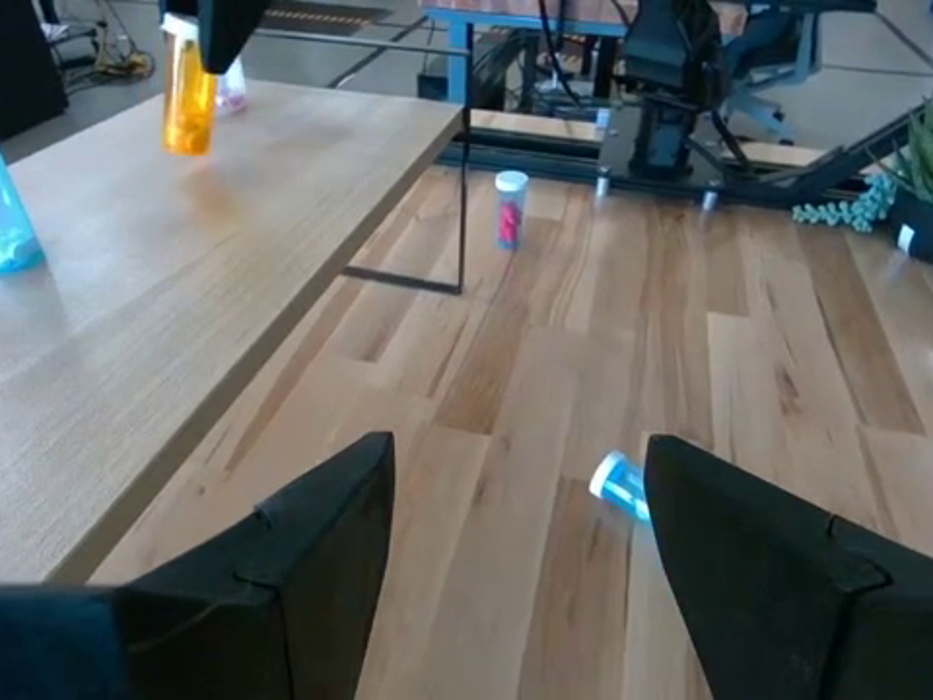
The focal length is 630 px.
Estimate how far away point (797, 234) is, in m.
0.60
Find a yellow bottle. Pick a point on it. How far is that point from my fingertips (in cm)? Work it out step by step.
Where the fingertips would meet: at (533, 465), depth ≈ 11.0 cm
Yellow bottle: at (187, 80), depth ≈ 28.9 cm
Ahead = object depth - fingertip depth = 28.9 - 11.0 = 17.9 cm
Right of the fingertips ≈ -14.3 cm
Down from the fingertips ≈ -14.6 cm
Distance = sqrt(ahead^2 + right^2 + down^2) = sqrt(17.9^2 + (-14.3)^2 + (-14.6)^2) = 27.2 cm
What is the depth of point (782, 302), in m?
0.51
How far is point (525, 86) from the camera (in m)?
2.69
